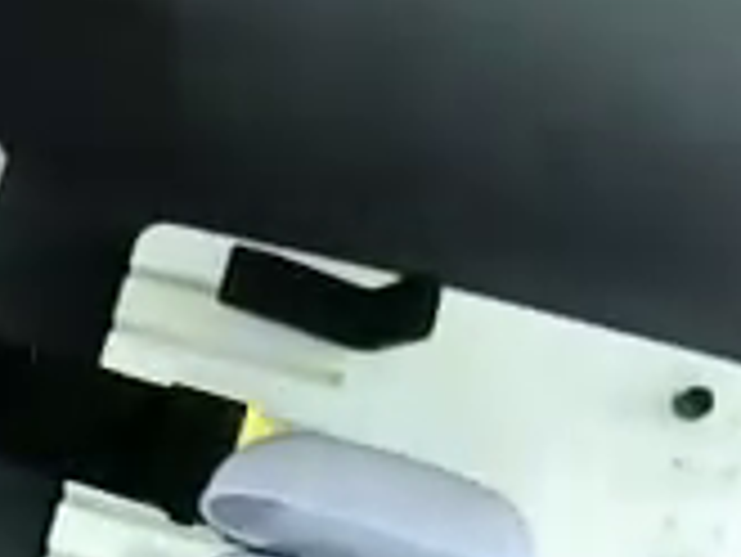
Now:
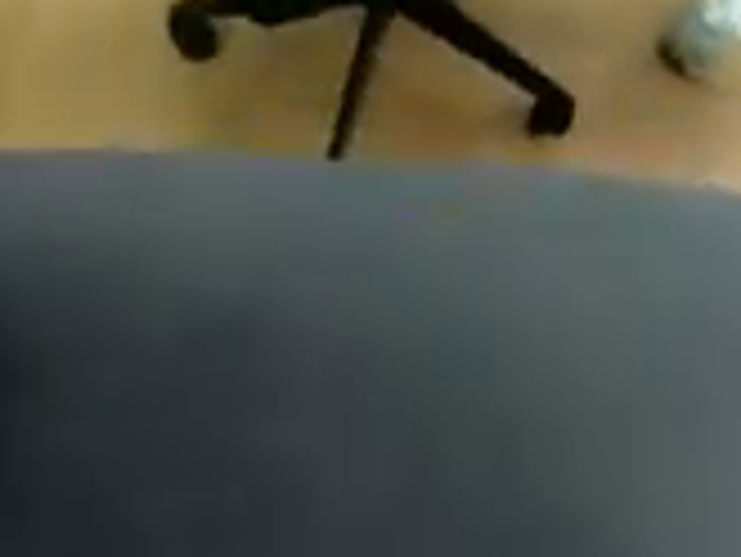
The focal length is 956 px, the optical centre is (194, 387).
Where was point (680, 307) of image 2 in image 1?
out of view
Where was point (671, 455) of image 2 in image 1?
out of view
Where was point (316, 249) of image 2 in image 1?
out of view
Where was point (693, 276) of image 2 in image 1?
out of view
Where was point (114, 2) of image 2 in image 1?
out of view
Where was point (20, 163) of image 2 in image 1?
out of view
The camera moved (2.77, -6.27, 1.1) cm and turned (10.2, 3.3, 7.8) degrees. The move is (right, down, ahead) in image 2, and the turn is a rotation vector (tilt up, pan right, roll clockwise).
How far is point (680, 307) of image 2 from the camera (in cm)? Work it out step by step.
Match in image 1: out of view, so can't triangulate
Depth: about 34.1 cm
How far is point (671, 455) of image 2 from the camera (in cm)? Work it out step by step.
Match in image 1: out of view, so can't triangulate
Depth: about 32.0 cm
